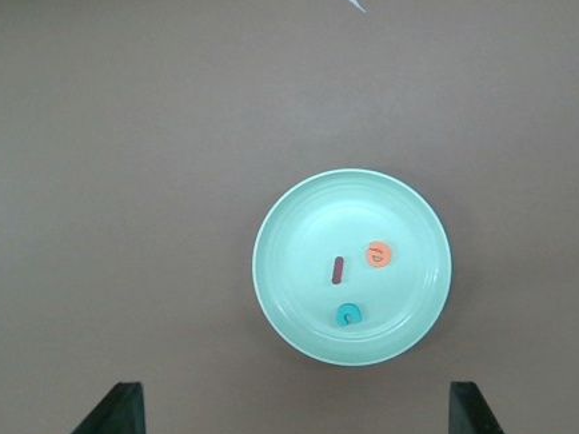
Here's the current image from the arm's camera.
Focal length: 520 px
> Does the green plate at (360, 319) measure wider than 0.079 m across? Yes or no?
Yes
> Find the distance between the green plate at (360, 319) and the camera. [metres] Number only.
0.534
